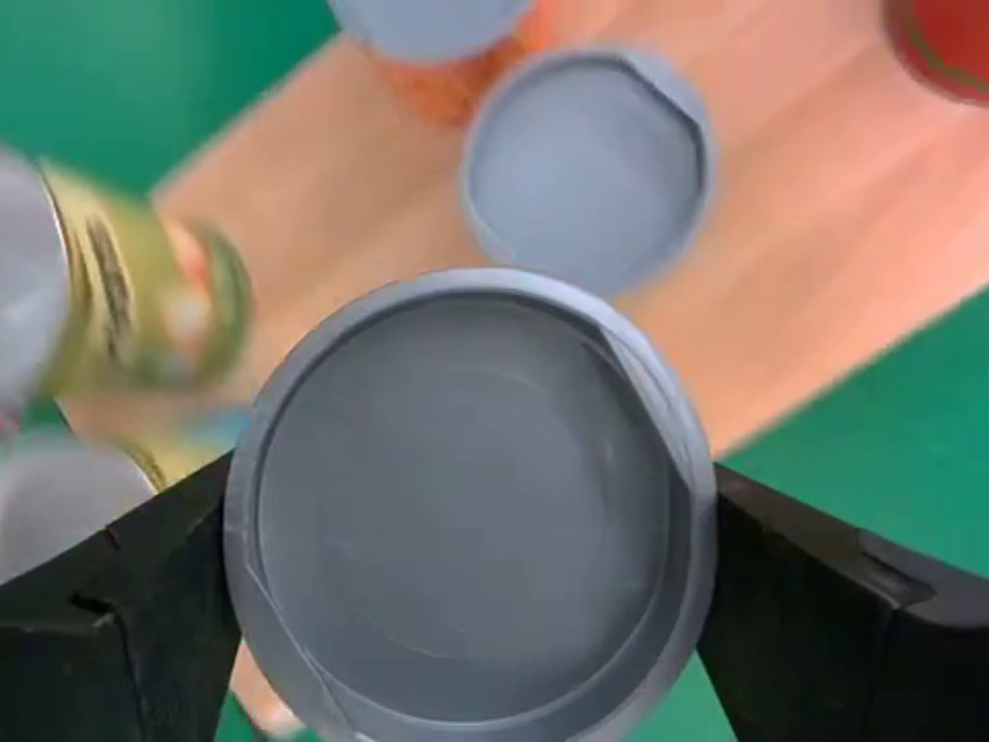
What is the depth gap between the gripper fingertips and the orange can at (446, 44), along the approach direction only (cm)? Round it.
=> 10
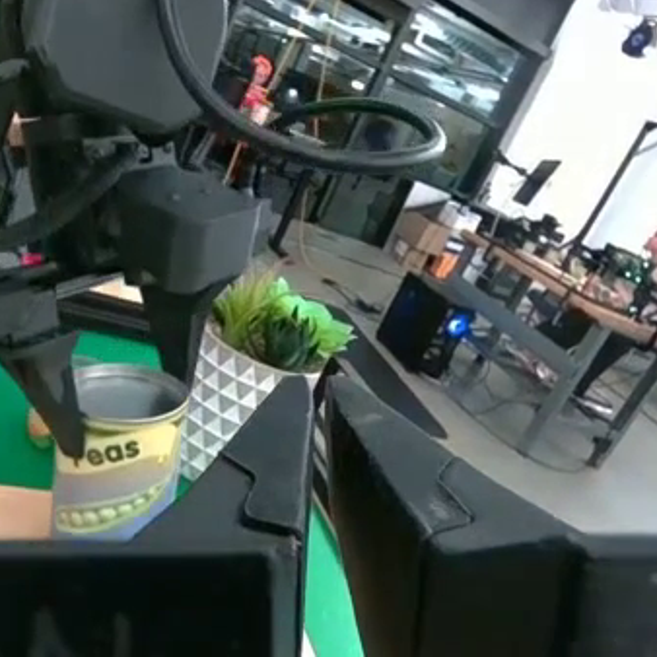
What is the depth gap between the gripper fingertips and the white pot at (238, 381), along the approach direction only (cm)? Round it.
=> 35
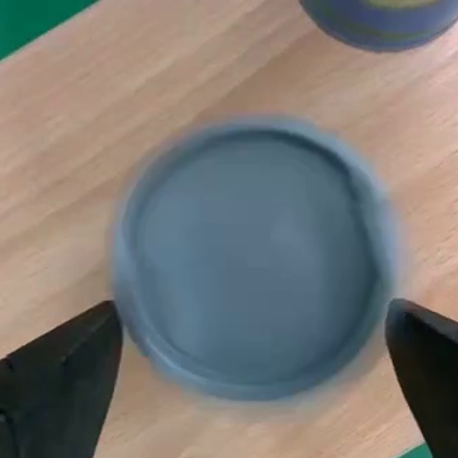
What is the depth gap between the gripper fingertips and the silver-topped can, along the approach direction only (cm)? Round it.
=> 7
